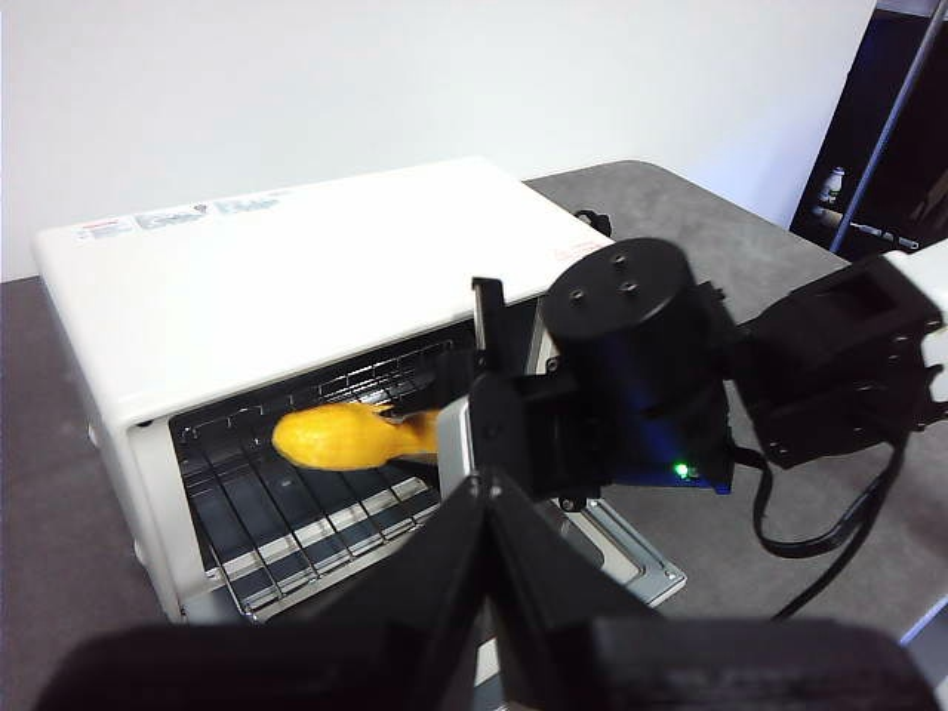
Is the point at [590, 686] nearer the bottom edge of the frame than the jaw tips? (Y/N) Y
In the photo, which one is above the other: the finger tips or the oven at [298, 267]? the oven at [298, 267]
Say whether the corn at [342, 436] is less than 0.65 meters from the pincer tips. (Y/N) Y
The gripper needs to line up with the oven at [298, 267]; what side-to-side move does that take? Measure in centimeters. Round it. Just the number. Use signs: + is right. -12
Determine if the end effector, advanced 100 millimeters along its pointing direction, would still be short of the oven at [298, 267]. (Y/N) Y
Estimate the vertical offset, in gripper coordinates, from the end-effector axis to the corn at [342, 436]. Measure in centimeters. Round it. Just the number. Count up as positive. -10
